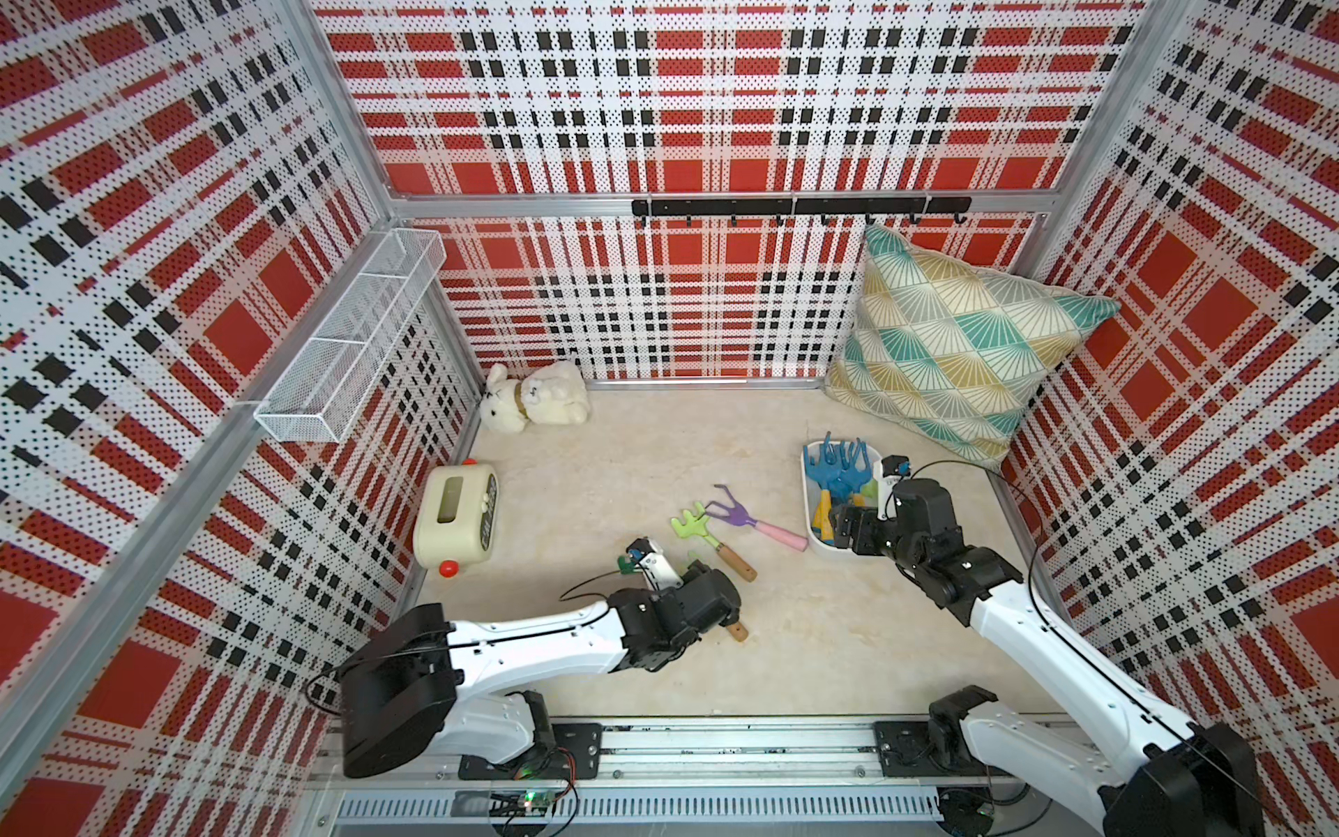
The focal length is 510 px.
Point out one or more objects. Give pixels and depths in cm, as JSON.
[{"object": "black hook rail", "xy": [913, 206], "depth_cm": 90.6}, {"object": "teal yellow patterned pillow", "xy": [944, 352], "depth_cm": 93.6}, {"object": "cream toy clock radio", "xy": [456, 513], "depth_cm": 90.0}, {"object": "white plush bunny toy", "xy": [556, 393], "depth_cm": 106.7}, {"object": "white wire mesh shelf", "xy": [317, 397], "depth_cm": 69.9}]
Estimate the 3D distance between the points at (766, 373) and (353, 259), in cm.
87.7
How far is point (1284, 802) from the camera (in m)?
0.59
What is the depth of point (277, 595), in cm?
68.4
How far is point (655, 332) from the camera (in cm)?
118.9
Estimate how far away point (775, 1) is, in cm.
71.2
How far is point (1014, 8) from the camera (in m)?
0.72
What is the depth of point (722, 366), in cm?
127.8
